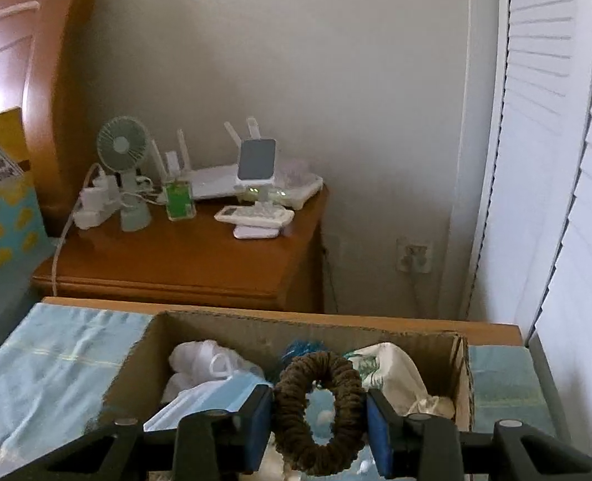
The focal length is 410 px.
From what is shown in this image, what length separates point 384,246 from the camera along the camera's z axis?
3.123 ft

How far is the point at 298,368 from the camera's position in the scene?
14.4 centimetres

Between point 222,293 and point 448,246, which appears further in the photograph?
point 448,246

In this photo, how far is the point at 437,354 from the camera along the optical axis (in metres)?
0.264

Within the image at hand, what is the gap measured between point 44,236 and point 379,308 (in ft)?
2.734

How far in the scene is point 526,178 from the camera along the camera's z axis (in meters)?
0.532

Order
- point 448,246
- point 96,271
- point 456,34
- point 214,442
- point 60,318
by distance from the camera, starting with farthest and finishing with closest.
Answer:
1. point 448,246
2. point 456,34
3. point 96,271
4. point 60,318
5. point 214,442

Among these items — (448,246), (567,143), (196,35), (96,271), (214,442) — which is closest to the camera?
(214,442)

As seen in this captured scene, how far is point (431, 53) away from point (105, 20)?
72.8 centimetres

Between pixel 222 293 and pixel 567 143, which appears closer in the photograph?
pixel 567 143

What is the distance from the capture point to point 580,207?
0.300 meters

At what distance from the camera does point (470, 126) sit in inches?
30.03

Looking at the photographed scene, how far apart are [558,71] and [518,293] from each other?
318 mm

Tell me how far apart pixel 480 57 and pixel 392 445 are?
31.60 inches

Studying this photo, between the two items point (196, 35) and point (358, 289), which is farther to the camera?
point (358, 289)

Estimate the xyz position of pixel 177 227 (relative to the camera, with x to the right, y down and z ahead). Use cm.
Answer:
(-21.8, -2.7, 74.4)

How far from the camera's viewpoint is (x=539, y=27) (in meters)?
0.451

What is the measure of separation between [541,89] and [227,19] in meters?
0.619

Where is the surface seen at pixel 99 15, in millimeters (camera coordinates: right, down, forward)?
(-466, -552, 798)

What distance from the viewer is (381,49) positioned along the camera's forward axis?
751mm

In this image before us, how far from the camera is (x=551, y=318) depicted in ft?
1.121

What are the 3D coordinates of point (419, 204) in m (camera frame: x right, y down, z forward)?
(0.270, -0.083, 0.886)

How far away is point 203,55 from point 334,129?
1.077 feet
